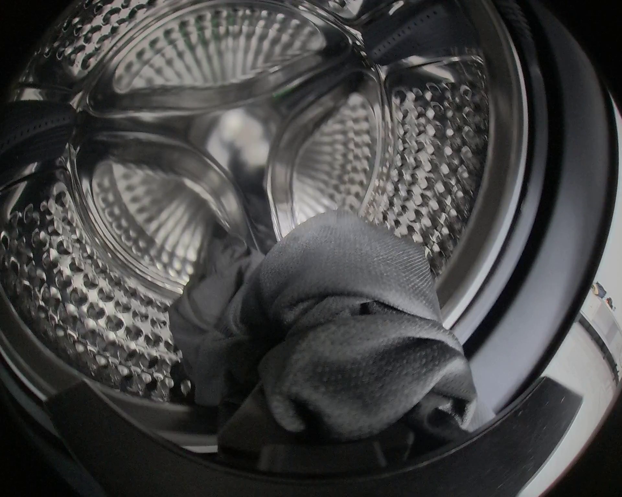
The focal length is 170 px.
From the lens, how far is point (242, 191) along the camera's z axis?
17.9 centimetres

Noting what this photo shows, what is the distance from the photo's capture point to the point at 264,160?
171mm

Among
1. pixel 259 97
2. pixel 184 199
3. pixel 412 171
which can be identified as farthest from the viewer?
pixel 412 171

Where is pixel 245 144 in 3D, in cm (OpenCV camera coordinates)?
(-6.9, -11.2, 15.6)

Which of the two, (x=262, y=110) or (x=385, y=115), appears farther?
(x=385, y=115)

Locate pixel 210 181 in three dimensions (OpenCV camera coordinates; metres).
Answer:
(-0.111, -0.075, 0.163)

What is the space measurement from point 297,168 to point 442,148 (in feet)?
0.617

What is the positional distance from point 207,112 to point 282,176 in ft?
0.369

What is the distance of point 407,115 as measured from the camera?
18.1cm

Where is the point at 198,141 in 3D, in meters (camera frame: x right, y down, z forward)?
(-0.118, -0.113, 0.139)

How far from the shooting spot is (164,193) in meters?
0.156

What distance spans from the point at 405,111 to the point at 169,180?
32.6 cm

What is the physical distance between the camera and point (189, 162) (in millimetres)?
146

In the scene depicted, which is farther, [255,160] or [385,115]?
[385,115]

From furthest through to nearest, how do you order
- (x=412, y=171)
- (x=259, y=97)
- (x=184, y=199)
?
1. (x=412, y=171)
2. (x=184, y=199)
3. (x=259, y=97)

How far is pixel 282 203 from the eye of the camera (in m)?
0.207

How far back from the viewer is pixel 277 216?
212 mm

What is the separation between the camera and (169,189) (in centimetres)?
15.6

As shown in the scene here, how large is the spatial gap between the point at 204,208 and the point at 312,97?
0.187 metres

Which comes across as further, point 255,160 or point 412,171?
point 412,171

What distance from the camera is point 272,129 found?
158 millimetres

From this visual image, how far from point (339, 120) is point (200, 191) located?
0.664 ft

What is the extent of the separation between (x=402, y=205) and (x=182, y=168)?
0.973 ft
